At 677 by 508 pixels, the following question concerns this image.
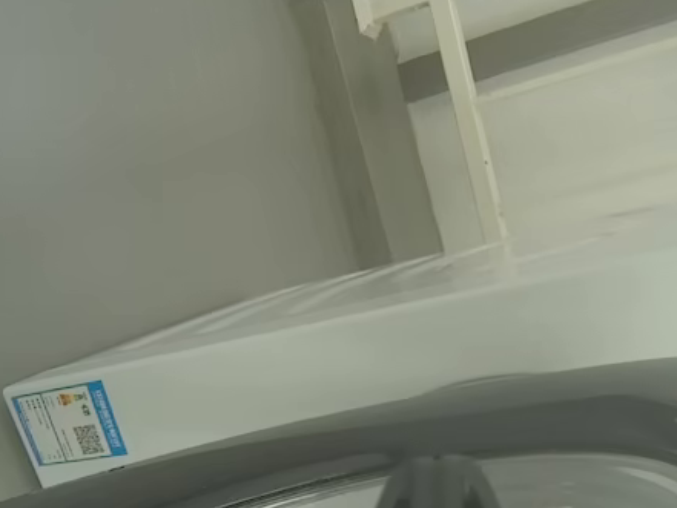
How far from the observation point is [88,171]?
2.536 feet

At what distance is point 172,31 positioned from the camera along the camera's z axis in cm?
90.4

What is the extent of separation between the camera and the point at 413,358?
1.584ft

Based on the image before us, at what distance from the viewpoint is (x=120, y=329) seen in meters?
0.747

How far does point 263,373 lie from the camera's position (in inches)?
21.41

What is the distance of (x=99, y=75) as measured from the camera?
812 mm

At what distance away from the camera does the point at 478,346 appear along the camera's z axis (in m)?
0.463

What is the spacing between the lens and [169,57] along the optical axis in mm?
893

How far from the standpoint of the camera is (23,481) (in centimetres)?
63.8
